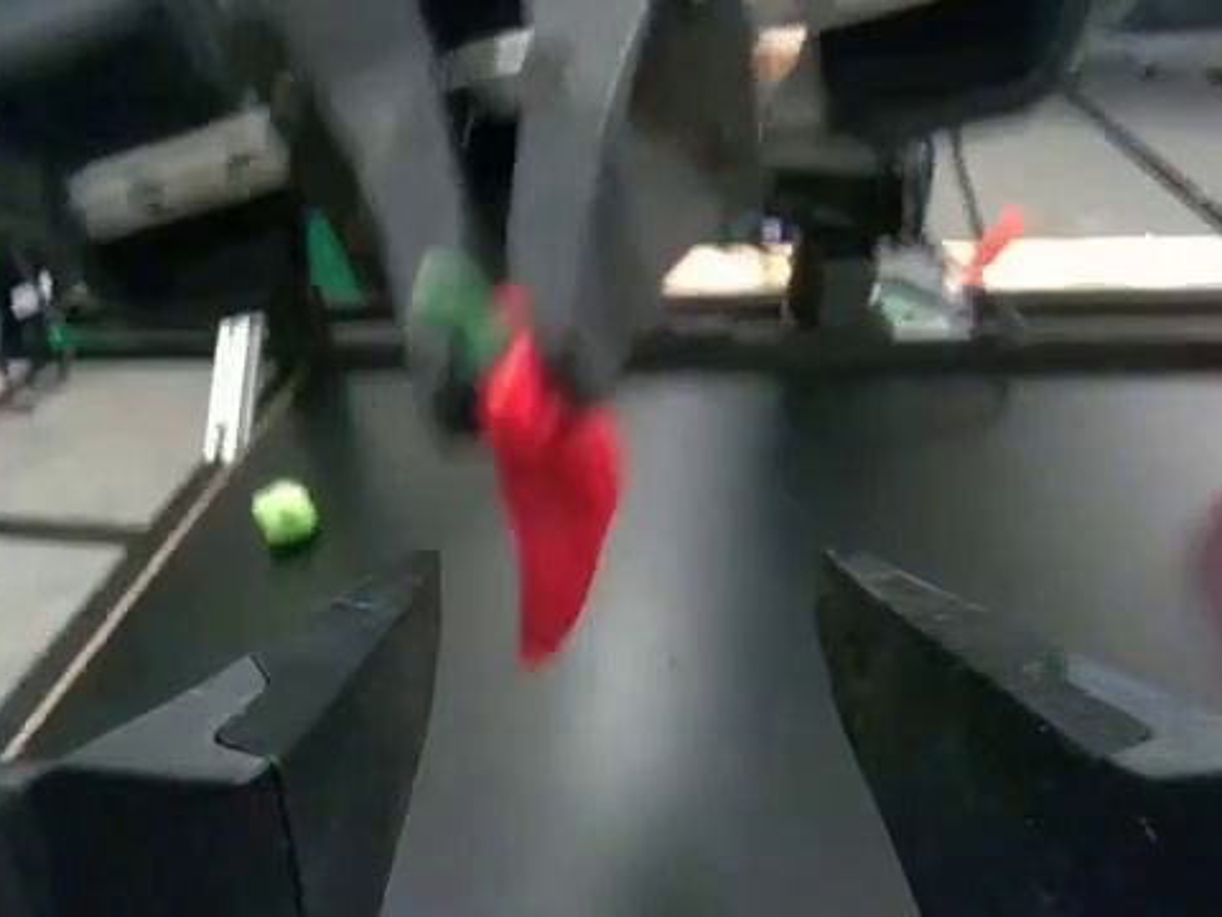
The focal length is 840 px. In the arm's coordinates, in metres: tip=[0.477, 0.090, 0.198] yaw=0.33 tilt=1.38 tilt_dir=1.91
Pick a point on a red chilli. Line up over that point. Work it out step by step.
Red chilli: at (548, 497)
Where the gripper would land: (651, 594)
Error right in the image ≈ -0.011 m
Error up in the image ≈ -0.005 m (as if seen from straight overhead; perspective puts the point's pixel above the landing spot)
Image right, in the arm's axes = (cos(yaw), sin(yaw)) = (cos(0.33), sin(0.33)) = (0.946, 0.324)
Image up, in the arm's axes = (-sin(yaw), cos(yaw)) = (-0.324, 0.946)
Move = error right · image right + error up · image up = -0.011 · (0.946, 0.324) + (-0.005) · (-0.324, 0.946) = (-0.009, -0.008) m
New position = tip + move = (0.477, 0.090) + (-0.009, -0.008) = (0.468, 0.082) m
Distance to move = √((-0.009)² + (-0.008)²) = 0.012 m
Lined up already (within 0.02 m)? 0.012 < 0.02, so yes
